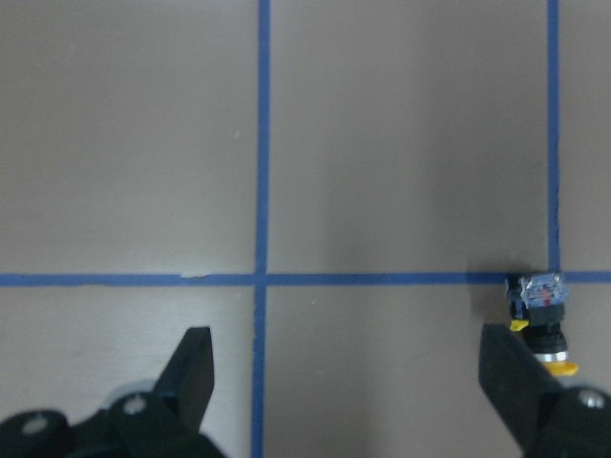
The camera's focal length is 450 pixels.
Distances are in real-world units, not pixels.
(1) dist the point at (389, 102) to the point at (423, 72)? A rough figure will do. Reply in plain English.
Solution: They're about 38 millimetres apart.
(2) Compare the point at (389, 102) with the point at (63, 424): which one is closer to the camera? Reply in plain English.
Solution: Should be the point at (63, 424).
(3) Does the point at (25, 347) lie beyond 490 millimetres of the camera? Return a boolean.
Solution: False
